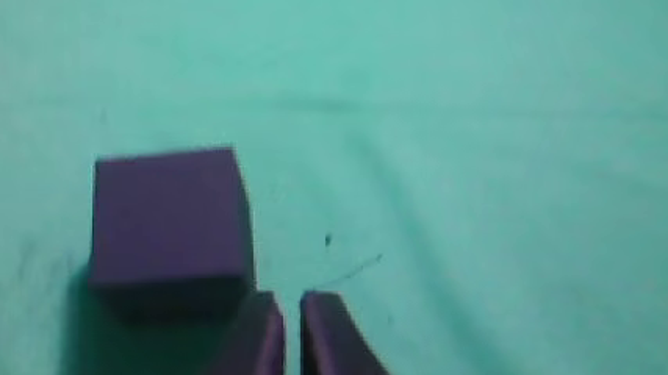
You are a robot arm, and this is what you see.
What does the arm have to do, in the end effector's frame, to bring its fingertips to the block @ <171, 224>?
It's 41 mm left, 84 mm down and 155 mm forward.
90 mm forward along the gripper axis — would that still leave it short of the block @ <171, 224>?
Yes.
